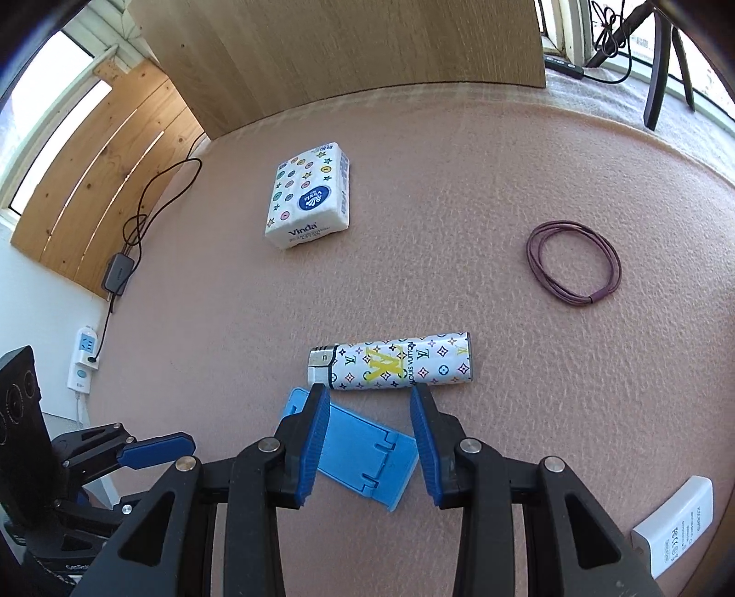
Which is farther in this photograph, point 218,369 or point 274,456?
point 218,369

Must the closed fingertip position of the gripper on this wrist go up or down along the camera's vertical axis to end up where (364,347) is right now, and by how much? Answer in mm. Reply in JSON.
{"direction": "up", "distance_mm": 23}

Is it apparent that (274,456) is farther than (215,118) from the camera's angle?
No

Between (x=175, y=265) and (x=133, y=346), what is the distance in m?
0.120

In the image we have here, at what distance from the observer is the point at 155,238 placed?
339 millimetres

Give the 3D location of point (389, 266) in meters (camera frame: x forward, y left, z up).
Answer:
(0.158, -0.012, 0.030)

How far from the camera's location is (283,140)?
27.2 centimetres

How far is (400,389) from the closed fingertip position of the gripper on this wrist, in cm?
1.5

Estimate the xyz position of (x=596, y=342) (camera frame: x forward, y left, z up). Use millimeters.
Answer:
(102, -108, -11)

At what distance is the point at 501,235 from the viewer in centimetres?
13.8

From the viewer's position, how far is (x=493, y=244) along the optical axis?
0.456 ft

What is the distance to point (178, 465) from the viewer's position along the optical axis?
0.061 meters

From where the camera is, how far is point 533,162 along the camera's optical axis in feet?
0.475

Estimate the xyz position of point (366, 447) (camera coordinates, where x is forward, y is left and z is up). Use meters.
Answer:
(0.126, 0.001, -0.062)

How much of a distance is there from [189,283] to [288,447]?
236 millimetres

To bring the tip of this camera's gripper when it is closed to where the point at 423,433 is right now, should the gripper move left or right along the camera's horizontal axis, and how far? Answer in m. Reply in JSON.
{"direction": "right", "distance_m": 0.018}

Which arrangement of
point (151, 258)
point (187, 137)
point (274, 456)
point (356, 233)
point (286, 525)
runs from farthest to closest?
point (187, 137) > point (151, 258) > point (356, 233) > point (286, 525) > point (274, 456)

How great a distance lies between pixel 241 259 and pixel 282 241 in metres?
0.057

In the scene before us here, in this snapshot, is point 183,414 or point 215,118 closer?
point 183,414

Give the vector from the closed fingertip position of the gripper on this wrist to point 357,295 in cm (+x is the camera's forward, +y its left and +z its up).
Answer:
(3.1, 0.7, 5.0)

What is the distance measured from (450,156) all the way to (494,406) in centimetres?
16.3

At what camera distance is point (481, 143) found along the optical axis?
165 millimetres

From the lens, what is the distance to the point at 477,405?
0.384 feet

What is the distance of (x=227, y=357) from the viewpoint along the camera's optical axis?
18.5 cm

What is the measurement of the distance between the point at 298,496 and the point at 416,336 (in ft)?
0.309

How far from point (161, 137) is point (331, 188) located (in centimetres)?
53.7

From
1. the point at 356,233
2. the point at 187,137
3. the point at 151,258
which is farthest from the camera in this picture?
the point at 187,137
